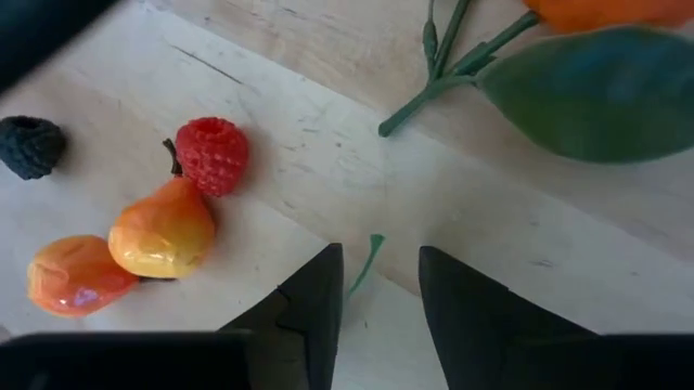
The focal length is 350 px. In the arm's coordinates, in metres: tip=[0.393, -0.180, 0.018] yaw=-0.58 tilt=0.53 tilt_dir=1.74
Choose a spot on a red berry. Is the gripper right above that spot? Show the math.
Red berry: at (210, 140)
Going straight down, the gripper lands at: (384, 258)
Error right in the picture ≈ -0.049 m
Error up in the picture ≈ 0.037 m
Picture right, in the arm's axes = (cos(yaw), sin(yaw)) = (cos(-0.58), sin(-0.58)) = (0.836, -0.548)
Picture up, in the arm's axes = (-sin(yaw), cos(yaw)) = (0.548, 0.836)
Move = error right · picture right + error up · picture up = -0.049 · (0.836, -0.548) + 0.037 · (0.548, 0.836) = (-0.021, 0.058) m
Target = tip + move = (0.393, -0.180) + (-0.021, 0.058) = (0.372, -0.122) m
Distance to move = √((-0.021)² + 0.058²) = 0.062 m
Lined up (within 0.02 m)? 0.062 ≥ 0.02, so no
